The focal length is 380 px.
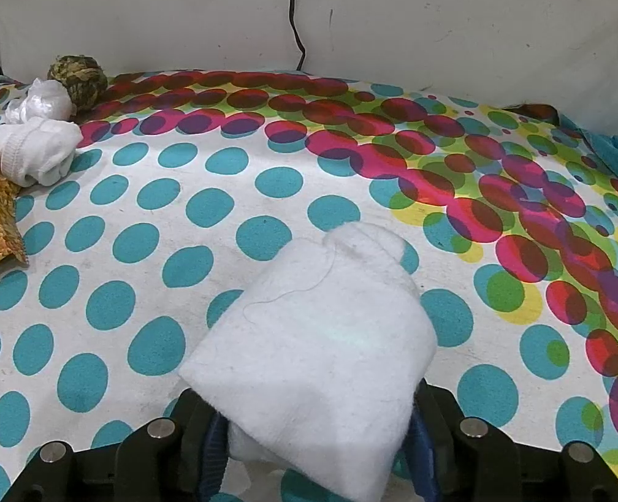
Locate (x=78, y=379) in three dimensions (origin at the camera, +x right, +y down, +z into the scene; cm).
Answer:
(-8.9, 4.9, 12.1)

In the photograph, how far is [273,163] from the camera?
0.200m

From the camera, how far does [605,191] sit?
191mm

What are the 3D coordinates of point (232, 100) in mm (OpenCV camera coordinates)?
(-54, -106, 248)

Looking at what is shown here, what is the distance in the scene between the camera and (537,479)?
0.060m

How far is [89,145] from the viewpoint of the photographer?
22.4cm

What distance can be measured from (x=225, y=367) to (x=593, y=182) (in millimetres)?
248

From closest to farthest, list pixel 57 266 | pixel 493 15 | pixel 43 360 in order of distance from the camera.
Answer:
pixel 43 360 < pixel 57 266 < pixel 493 15

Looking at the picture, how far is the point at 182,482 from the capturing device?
6.3 cm

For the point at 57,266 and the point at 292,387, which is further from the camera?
the point at 57,266

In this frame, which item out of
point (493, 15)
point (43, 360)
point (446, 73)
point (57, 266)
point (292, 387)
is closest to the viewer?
point (292, 387)

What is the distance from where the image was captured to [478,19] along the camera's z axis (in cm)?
21.1

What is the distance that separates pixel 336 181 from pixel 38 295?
0.523 ft

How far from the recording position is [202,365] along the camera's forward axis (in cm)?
8.4

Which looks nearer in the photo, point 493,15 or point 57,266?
point 57,266

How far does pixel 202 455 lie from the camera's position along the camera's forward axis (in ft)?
0.230

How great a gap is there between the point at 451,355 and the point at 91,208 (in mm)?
191

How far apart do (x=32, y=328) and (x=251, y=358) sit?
12.3cm

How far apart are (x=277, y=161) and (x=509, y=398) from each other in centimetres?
16.0

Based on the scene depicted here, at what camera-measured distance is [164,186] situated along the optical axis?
7.50 inches

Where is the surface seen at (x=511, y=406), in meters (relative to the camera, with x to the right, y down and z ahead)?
(0.072, 0.055, 0.113)

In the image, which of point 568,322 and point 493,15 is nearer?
point 568,322

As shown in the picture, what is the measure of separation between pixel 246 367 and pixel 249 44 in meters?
0.272
